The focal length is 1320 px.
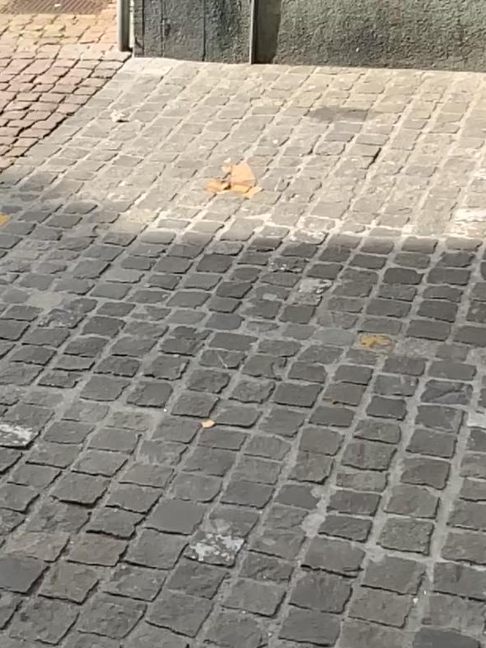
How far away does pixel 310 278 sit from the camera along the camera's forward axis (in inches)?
150

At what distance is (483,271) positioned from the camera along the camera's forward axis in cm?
384

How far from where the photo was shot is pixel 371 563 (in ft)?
8.51

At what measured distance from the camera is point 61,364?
11.1ft

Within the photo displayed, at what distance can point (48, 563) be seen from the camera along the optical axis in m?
2.58

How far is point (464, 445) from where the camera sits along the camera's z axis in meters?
2.99

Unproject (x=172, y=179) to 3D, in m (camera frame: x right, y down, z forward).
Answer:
(-0.24, -0.50, 4.53)

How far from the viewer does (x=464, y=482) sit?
9.36 feet

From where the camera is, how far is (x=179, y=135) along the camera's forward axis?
195 inches

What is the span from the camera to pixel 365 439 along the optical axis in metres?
3.02
